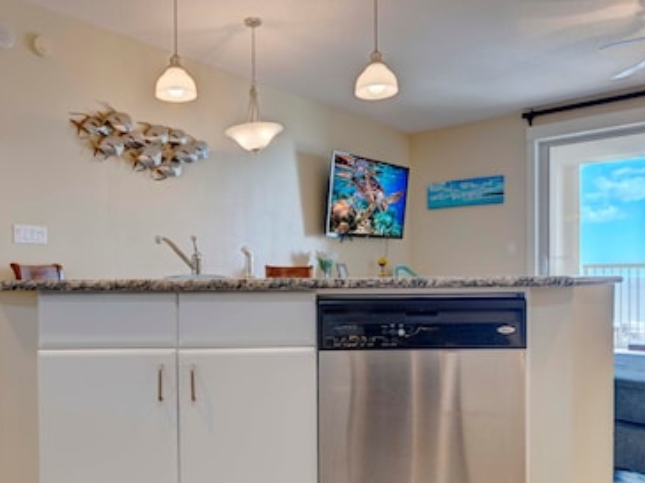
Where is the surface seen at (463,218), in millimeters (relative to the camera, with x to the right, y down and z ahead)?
(1616, -243, 6263)

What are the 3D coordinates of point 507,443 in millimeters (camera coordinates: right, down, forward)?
(532, 588, 1514)

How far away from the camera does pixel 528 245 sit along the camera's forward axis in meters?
5.73

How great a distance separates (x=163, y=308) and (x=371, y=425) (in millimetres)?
680

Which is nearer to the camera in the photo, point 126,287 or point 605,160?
point 126,287

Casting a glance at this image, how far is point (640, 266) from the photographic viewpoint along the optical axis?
5.41 meters

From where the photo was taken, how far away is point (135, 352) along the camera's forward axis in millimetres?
1440

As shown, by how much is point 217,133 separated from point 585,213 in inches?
157

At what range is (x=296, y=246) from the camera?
16.8ft

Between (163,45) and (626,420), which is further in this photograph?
(163,45)

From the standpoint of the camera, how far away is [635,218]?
212 inches

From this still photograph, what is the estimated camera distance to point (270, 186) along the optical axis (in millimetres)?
4890

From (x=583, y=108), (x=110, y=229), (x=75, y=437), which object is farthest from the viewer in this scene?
(x=583, y=108)

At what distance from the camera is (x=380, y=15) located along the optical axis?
11.9 ft

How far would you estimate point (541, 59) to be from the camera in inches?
176

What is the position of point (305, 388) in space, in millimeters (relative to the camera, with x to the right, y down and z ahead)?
(-51, 425, 1481)

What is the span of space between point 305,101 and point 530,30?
2.12m

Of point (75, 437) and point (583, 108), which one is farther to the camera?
point (583, 108)

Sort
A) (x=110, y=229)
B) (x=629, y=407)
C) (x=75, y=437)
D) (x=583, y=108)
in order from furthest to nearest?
1. (x=583, y=108)
2. (x=110, y=229)
3. (x=629, y=407)
4. (x=75, y=437)

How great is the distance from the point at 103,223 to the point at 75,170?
0.40 metres

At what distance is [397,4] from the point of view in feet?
11.5

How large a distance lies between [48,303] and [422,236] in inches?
216

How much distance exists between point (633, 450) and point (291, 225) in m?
3.39
